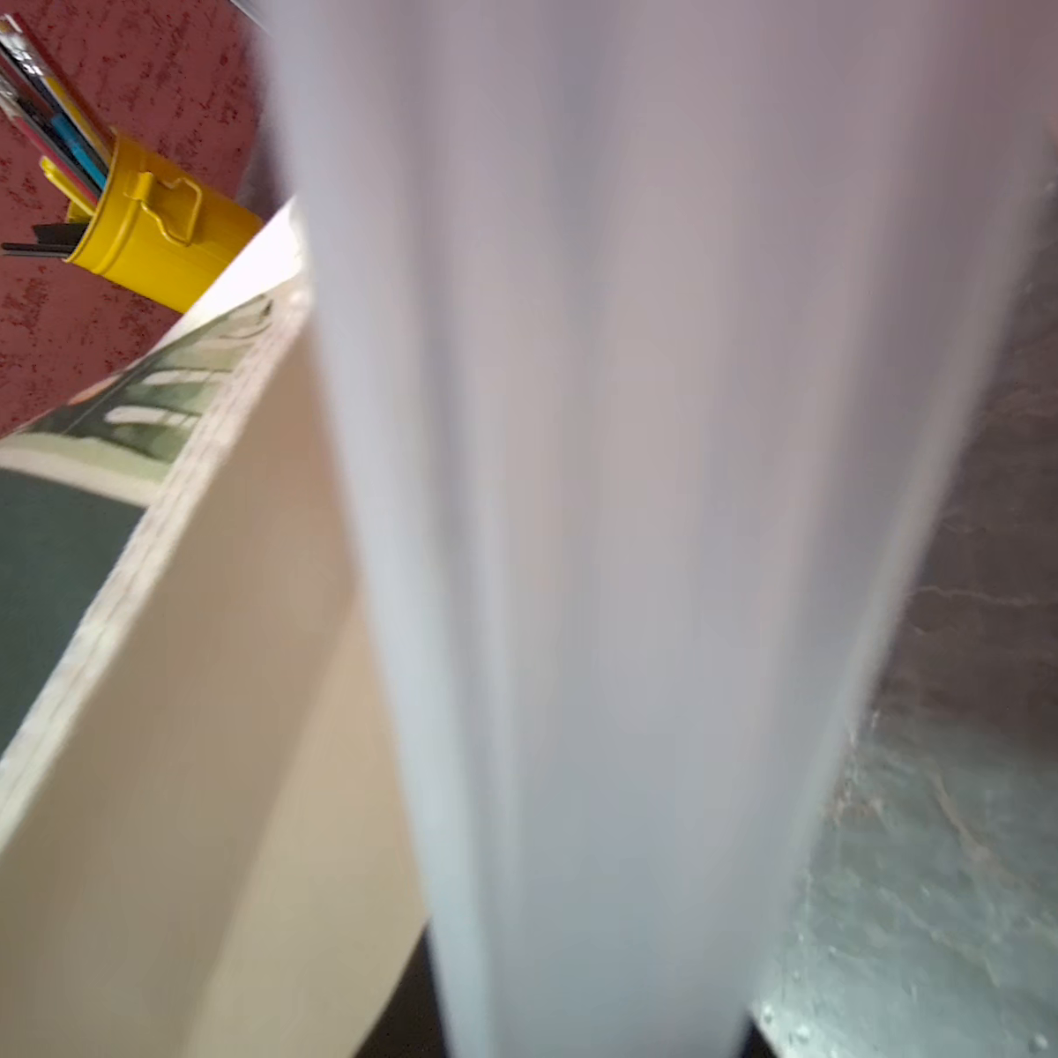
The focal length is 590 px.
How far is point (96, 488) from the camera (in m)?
0.128
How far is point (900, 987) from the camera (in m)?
0.150
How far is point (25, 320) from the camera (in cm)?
50.7
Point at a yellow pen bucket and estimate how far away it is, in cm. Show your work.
Pixel: (166, 233)
Opposite edges: (138, 292), (189, 176)
Apparent size = sqrt((189 - 138)^2 + (292 - 176)^2) = 127 px
Physical size: about 8.3 cm
Depth = focal length * physical size / apparent size = 590 * 8.3 / 127 = 38.6 cm
